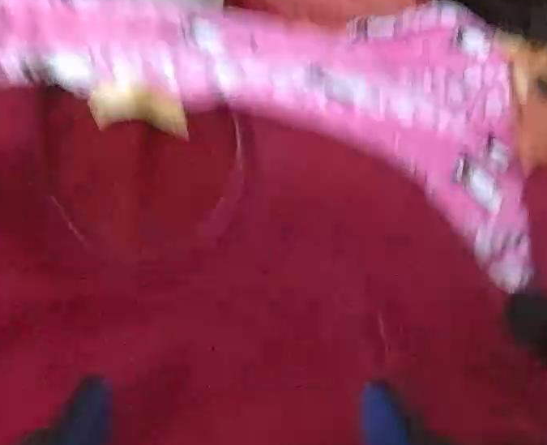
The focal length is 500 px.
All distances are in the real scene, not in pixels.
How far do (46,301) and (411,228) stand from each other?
18.1cm

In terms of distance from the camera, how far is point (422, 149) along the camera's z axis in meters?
0.338

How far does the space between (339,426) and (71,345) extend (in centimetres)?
11.2

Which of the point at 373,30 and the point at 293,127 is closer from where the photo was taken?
the point at 293,127

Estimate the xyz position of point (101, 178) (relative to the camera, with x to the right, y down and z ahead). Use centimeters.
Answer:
(-7.7, -2.0, 21.5)

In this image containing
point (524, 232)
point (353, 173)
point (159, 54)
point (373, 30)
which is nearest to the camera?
point (353, 173)

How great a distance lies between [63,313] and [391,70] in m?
0.354

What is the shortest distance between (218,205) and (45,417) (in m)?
0.122

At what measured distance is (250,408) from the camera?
18.7 cm

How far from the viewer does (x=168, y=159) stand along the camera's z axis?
0.231 metres

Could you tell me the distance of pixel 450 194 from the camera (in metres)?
0.330

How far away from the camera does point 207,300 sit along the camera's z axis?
0.680 feet

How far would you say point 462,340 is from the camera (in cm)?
23.7

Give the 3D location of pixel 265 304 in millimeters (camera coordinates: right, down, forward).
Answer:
(-3, 35, 214)

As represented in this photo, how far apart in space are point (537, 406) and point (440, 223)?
11.4 centimetres

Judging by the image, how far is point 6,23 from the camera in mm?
294

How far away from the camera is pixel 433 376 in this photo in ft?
0.723

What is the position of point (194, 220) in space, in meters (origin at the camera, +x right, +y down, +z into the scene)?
(-0.035, -0.001, 0.222)

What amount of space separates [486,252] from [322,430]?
0.683 ft

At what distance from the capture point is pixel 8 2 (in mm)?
321

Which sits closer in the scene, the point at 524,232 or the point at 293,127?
the point at 293,127

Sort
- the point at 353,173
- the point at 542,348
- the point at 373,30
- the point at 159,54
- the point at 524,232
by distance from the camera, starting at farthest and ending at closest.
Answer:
1. the point at 373,30
2. the point at 524,232
3. the point at 159,54
4. the point at 353,173
5. the point at 542,348

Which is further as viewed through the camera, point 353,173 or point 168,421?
point 353,173
